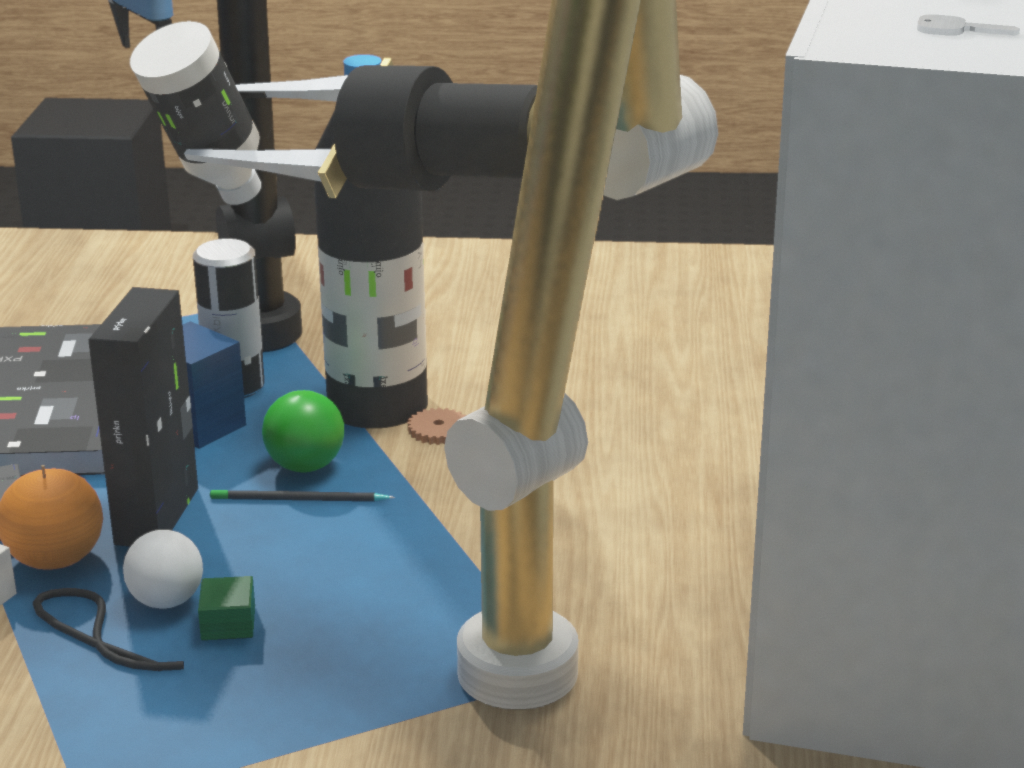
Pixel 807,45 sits 1.04 metres from the camera.
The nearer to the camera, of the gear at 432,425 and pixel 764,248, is the gear at 432,425.
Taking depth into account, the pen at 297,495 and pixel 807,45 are 0.63 metres apart.
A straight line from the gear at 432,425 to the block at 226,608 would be 0.33 metres long.
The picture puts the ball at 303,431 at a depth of 1.51 metres.
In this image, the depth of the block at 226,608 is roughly 1.33 metres.
